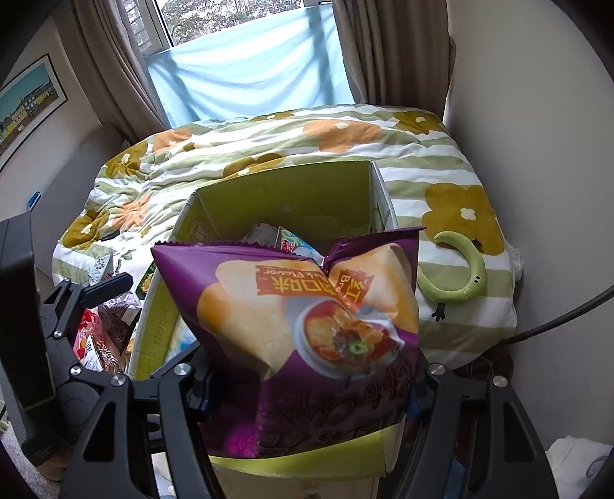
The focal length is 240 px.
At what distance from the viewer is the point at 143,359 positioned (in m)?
0.187

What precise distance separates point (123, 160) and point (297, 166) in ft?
4.309

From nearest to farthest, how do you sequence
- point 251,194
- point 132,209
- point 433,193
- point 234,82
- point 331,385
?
point 331,385
point 251,194
point 433,193
point 132,209
point 234,82

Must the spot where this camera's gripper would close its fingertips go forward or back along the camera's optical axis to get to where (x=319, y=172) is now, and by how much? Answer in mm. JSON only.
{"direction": "forward", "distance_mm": 141}

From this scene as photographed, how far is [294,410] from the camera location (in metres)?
0.068

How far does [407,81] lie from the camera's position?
881mm

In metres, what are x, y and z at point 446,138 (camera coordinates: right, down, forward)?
(0.535, -0.465, 0.702)

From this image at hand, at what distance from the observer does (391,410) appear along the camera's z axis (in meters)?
0.081

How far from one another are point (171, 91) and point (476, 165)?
1784 millimetres

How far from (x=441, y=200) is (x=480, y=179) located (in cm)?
38.5

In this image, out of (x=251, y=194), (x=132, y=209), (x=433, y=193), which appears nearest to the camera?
(x=251, y=194)

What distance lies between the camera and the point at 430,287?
453 millimetres

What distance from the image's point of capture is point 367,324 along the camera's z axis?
0.083 meters

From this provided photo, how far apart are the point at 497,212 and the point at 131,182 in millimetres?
1654

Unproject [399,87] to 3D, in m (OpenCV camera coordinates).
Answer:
(0.482, -0.889, 0.909)

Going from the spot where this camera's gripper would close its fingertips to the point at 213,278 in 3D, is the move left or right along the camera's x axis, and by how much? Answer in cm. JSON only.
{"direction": "left", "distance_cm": 3.3}

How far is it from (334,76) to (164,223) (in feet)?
3.836

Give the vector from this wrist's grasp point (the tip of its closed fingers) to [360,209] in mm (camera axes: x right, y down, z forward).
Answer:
(69, -102, 165)

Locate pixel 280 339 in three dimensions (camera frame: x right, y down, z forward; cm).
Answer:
(-0.8, 2.4, 7.0)

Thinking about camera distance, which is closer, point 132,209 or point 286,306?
point 286,306

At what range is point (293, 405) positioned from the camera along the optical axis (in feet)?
0.222

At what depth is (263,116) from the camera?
40.03 inches

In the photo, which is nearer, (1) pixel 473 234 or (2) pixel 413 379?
(2) pixel 413 379

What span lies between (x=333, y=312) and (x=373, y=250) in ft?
0.125

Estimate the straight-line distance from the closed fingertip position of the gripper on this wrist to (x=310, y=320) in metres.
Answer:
0.056

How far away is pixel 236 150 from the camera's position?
0.852 m

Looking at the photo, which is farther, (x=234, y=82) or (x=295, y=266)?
(x=234, y=82)
